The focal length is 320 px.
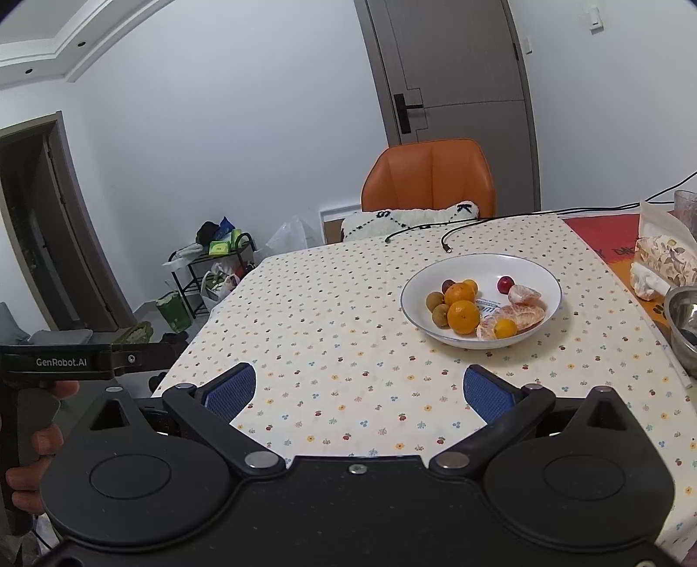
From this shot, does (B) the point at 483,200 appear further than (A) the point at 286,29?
No

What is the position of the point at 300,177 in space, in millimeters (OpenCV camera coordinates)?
(-359, -692, 1929)

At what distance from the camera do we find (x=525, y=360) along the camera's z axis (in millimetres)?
322

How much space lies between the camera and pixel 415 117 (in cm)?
166.6

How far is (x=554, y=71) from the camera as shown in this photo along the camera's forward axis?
109.8 centimetres

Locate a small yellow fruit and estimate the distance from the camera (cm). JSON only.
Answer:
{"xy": [505, 328], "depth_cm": 32.2}

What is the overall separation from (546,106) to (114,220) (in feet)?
10.720

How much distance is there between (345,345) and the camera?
1.397 ft

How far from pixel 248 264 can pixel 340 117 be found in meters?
1.109

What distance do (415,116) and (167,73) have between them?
5.663ft

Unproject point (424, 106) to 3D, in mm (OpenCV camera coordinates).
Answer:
(373, -1038, 1626)

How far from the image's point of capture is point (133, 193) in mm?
2069

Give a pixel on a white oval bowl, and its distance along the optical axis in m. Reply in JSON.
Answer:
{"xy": [536, 271], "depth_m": 0.409}

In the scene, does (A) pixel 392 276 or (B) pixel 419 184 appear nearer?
(A) pixel 392 276

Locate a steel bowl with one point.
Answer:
[684,318]

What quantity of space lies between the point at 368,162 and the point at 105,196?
2260 millimetres

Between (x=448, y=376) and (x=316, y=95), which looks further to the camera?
(x=316, y=95)

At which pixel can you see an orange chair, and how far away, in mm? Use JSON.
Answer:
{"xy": [431, 177], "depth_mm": 1094}

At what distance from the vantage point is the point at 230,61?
157.3 centimetres

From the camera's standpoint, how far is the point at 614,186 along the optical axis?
0.934 m

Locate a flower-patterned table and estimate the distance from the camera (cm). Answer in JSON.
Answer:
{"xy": [327, 326], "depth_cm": 47.5}

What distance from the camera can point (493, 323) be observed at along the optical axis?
355 mm
